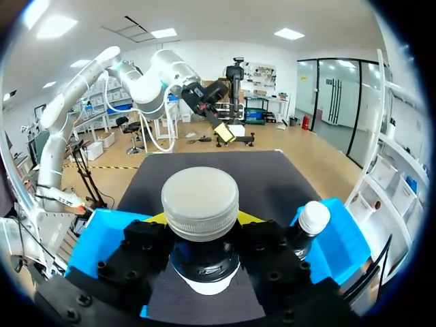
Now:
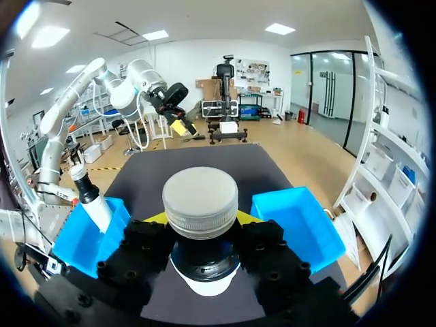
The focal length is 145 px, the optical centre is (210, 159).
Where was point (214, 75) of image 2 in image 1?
[223, 76]
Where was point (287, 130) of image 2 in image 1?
[291, 135]
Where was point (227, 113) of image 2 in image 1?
[235, 116]
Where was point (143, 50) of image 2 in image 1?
[150, 47]
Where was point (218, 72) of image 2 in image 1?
[227, 74]
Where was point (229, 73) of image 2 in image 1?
[239, 76]
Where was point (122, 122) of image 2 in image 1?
[126, 120]
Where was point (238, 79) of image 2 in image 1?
[244, 82]
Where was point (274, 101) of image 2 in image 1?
[279, 105]
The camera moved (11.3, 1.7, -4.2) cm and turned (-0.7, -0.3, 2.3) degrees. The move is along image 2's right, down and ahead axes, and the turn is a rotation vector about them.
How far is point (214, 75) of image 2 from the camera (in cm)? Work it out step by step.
Match in image 1: (223, 76)
Lens distortion: too large to triangulate
Estimated depth ≈ 370.8 cm
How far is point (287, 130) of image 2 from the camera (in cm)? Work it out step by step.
Match in image 1: (291, 135)
Lens distortion: too large to triangulate
Estimated depth ≈ 306.0 cm
